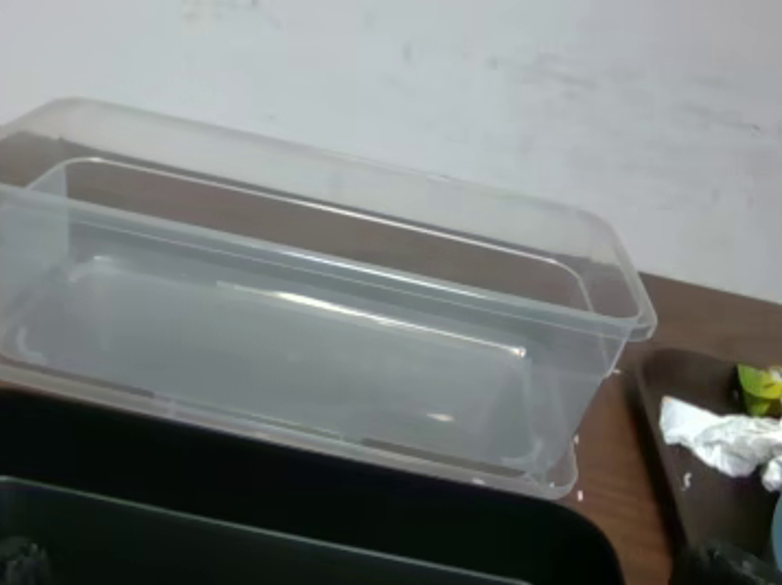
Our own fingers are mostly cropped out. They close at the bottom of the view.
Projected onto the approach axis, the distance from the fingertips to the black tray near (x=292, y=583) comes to 13.6 centimetres.
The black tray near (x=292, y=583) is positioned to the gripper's left.
